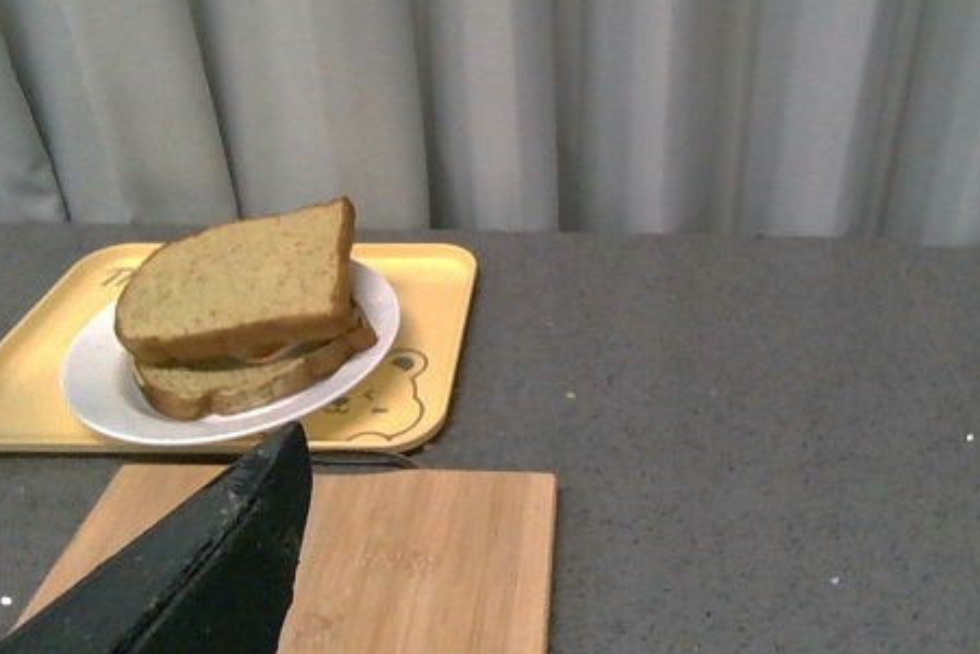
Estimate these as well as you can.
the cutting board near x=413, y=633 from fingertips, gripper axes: Left by 8.0 cm / down by 26.5 cm / forward by 16.8 cm
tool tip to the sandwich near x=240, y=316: 44.1 cm
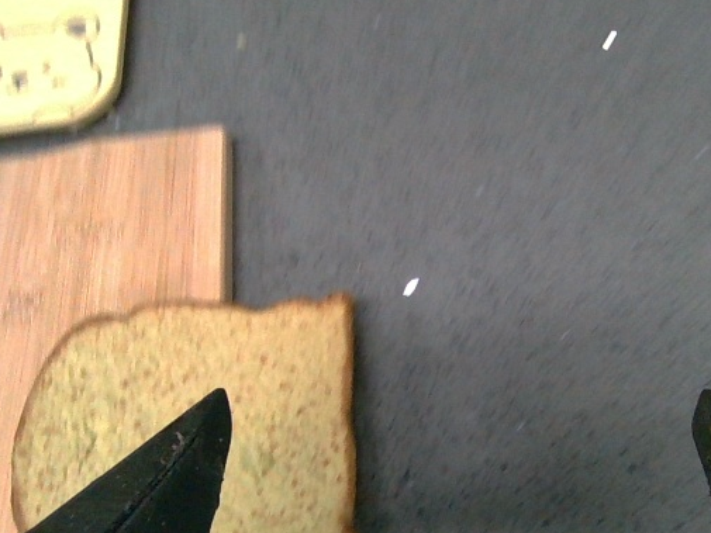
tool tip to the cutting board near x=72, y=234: 27.0 cm
